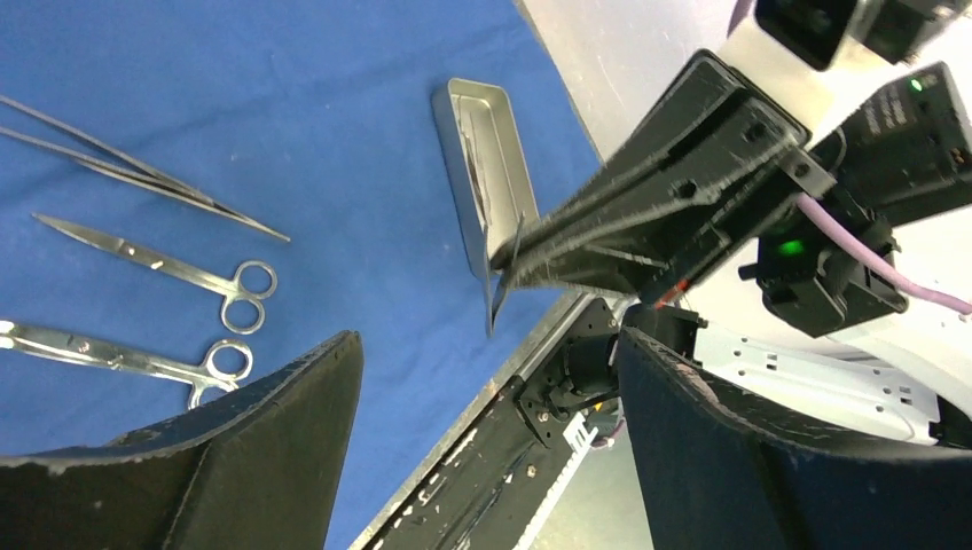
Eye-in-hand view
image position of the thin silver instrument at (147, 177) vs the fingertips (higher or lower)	higher
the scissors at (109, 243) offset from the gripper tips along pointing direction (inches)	4.9
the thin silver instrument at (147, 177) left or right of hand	left
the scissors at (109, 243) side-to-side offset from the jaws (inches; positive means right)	-9.0
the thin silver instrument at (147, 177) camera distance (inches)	12.3
